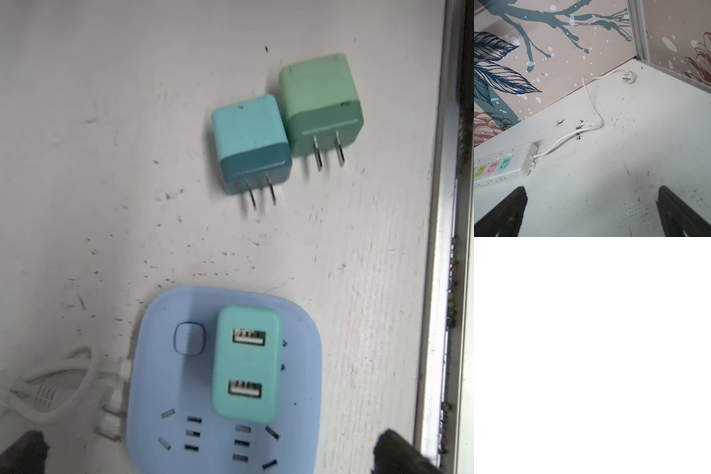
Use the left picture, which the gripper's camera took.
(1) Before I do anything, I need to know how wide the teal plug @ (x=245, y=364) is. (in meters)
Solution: 0.026 meters
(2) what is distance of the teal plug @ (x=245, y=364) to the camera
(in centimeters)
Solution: 12.8 centimeters
